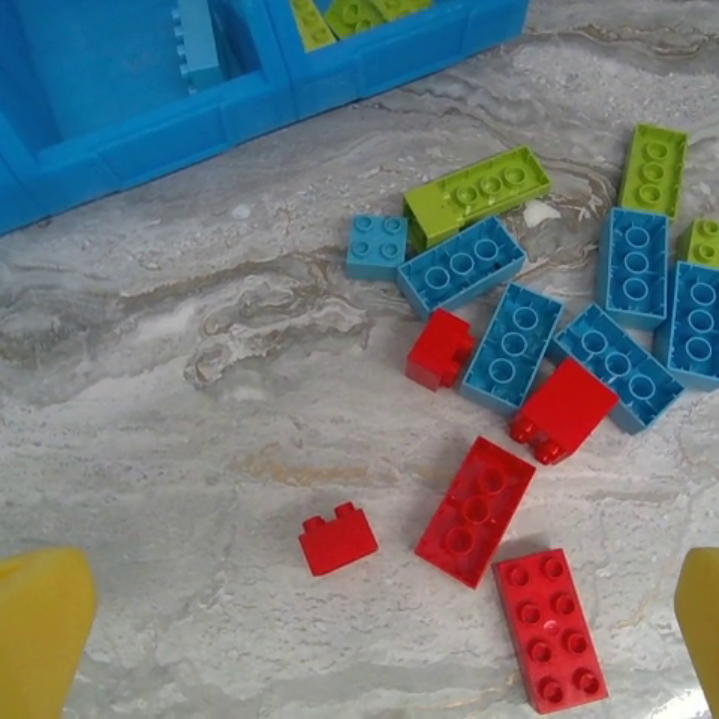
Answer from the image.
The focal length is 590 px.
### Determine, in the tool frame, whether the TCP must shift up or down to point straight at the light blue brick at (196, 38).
up

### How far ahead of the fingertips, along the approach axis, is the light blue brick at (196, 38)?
339 mm

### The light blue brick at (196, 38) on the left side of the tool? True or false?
true

